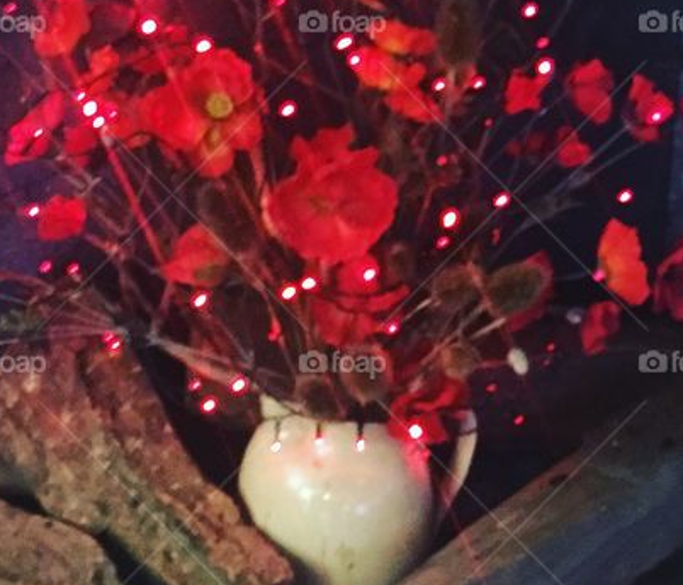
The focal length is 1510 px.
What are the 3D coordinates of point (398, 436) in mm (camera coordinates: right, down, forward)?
(69, 173, 1841)

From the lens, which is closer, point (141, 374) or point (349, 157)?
point (349, 157)

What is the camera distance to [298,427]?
6.03 feet

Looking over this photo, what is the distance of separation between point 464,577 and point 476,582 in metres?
0.01

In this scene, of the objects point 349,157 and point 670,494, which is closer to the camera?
point 349,157

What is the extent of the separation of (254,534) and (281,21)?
0.70 m

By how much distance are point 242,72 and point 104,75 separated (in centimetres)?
18

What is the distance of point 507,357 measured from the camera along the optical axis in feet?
6.62

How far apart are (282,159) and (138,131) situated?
32 centimetres

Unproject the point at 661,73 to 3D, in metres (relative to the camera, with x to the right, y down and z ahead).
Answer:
(0.46, -0.32, 2.19)

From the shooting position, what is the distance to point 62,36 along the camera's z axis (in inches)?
68.2

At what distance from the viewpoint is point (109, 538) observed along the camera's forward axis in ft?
6.09

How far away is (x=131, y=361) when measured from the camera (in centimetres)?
201

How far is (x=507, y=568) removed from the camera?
179 cm

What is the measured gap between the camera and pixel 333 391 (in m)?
1.79

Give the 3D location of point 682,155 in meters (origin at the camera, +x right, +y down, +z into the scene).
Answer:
(0.51, -0.21, 2.28)

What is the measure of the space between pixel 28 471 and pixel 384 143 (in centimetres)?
63

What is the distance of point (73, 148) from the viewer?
184 centimetres

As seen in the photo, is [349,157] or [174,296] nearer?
[349,157]

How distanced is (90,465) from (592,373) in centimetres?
75

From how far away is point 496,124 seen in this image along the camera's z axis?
2.14 metres
